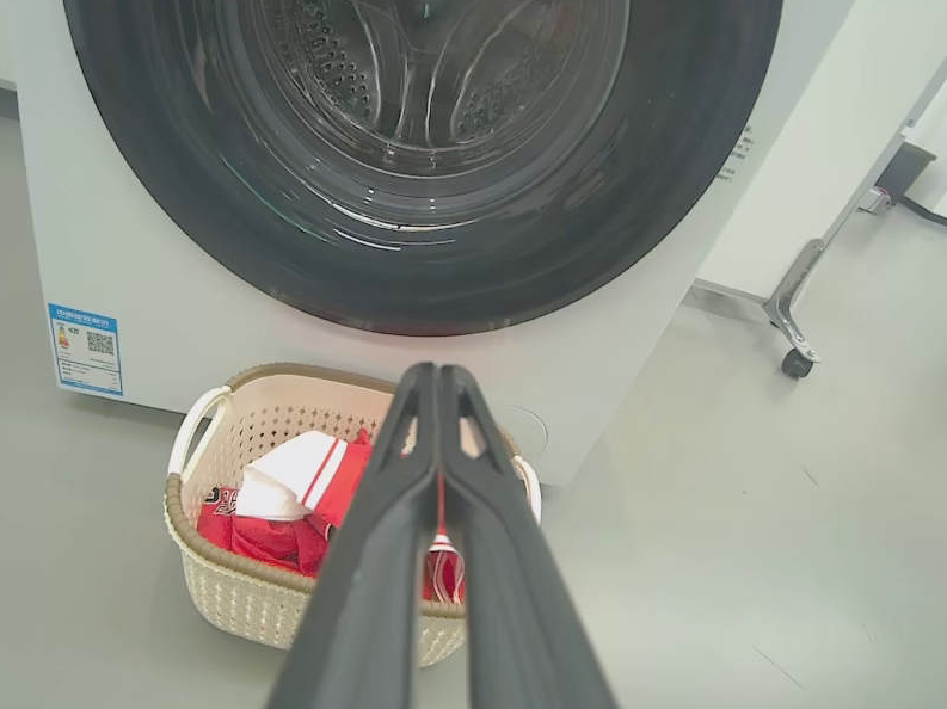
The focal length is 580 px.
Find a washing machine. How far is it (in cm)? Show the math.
Position in the image: (393, 71)
Opposite edges: (28, 171), (720, 171)
Size in pixels = 720 - 28 = 692 px
Actual size ≈ 55.6 cm
Depth = focal length · actual size / size in pixels = 580 · 55.6 / 692 = 46.6 cm
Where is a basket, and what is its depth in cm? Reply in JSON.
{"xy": [281, 401], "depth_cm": 56.5}
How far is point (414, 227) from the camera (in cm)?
50.3
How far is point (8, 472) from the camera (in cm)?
49.7
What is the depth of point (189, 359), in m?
0.591
